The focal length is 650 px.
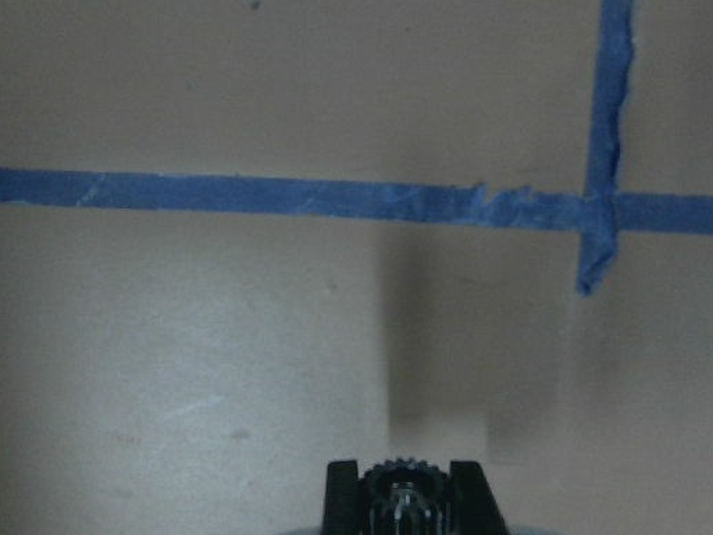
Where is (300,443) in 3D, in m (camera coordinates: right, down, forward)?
(-0.016, 0.051, 0.187)

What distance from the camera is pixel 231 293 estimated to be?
0.183 metres

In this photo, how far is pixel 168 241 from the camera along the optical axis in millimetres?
183

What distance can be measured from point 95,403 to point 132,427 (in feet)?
0.043

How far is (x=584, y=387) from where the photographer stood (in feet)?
0.579

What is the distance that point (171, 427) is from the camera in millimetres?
190

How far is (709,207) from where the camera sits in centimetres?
16.8

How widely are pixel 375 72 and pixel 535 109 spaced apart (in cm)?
4.3

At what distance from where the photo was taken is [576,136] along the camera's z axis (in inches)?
6.64

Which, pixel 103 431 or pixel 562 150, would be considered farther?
pixel 103 431

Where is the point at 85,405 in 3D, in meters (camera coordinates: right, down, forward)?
(-0.081, 0.041, 0.192)

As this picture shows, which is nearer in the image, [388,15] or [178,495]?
[388,15]

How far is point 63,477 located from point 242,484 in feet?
0.183

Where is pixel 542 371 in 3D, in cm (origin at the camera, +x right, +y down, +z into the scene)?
(5.1, 2.9, 17.7)

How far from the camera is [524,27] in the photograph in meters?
0.167

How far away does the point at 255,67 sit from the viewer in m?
0.175

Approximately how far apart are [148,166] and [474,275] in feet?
0.314

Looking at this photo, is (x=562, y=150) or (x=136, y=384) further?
(x=136, y=384)

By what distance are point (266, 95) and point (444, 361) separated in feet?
0.288

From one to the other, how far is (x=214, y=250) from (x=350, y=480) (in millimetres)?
75

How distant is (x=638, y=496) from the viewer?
0.587 feet
